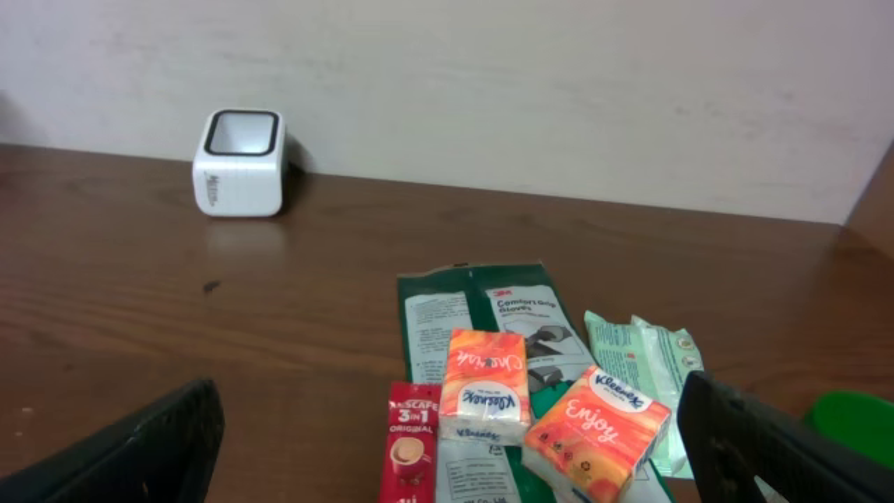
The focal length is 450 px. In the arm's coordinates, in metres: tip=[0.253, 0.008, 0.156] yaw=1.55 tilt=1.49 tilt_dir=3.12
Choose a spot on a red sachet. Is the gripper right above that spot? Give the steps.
Red sachet: pixel (415, 446)
Spot straight below the gripper: below the image
Error right in the image ≈ -0.007 m
Error up in the image ≈ 0.103 m
Image right, in the arm's axes = (cos(yaw), sin(yaw)) = (cos(1.55), sin(1.55)) = (0.021, 1.000)
Image up, in the arm's axes = (-sin(yaw), cos(yaw)) = (-1.000, 0.021)
Move = error right · image right + error up · image up = -0.007 · (0.021, 1.000) + 0.103 · (-1.000, 0.021) = (-0.103, -0.005) m
Target = tip + move = (0.253, 0.008) + (-0.103, -0.005) = (0.150, 0.003) m
Distance to move = √((-0.103)² + (-0.005)²) = 0.103 m
Lined up (within 0.02 m)? 0.103 ≥ 0.02, so no
